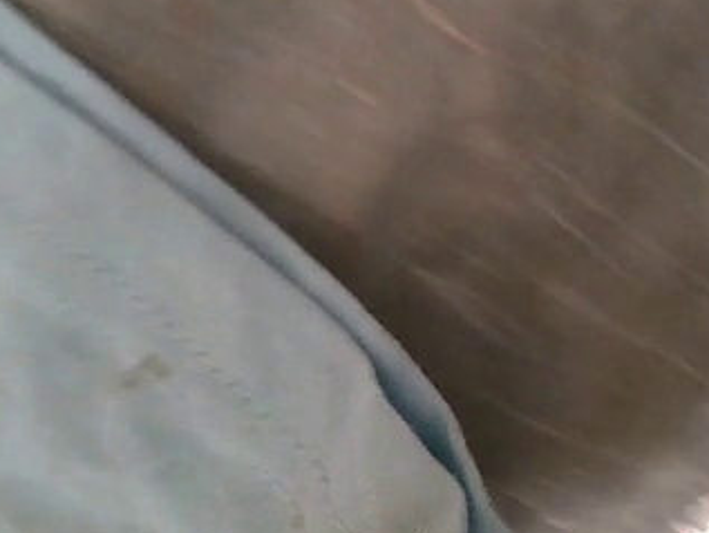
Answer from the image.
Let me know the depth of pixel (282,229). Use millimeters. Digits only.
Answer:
112
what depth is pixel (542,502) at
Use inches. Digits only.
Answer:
4
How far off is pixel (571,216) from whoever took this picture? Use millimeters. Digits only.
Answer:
103
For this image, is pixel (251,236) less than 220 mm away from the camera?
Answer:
Yes
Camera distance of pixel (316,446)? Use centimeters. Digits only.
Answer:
11
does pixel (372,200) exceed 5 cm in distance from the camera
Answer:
Yes
